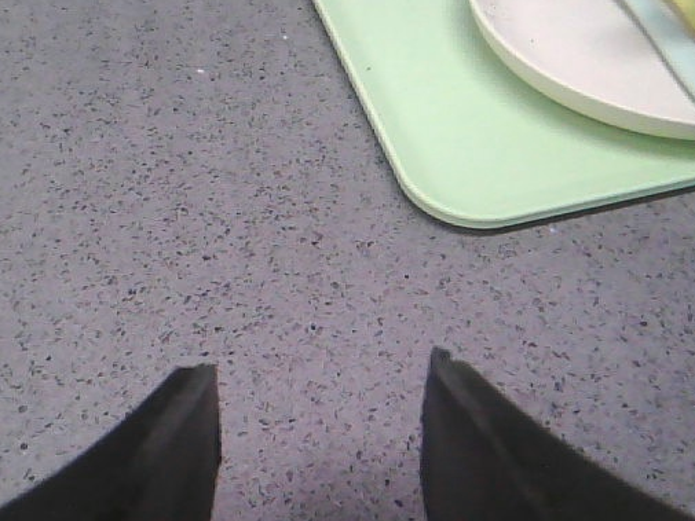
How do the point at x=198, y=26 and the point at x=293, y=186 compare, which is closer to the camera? That's the point at x=293, y=186.
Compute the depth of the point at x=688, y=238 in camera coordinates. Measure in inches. Approximately 11.5 inches.
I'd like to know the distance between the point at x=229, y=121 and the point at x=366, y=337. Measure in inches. About 5.2 inches apart.
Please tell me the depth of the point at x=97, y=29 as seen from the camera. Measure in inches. The point at x=97, y=29 sits about 13.9 inches away.
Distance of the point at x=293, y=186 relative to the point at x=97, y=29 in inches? Best guess: 6.0 inches.
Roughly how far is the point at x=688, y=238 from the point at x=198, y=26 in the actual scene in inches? Roughly 10.3 inches.
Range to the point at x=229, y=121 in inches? Its depth is about 12.5 inches.
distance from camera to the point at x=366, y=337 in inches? I'd say 10.0 inches.
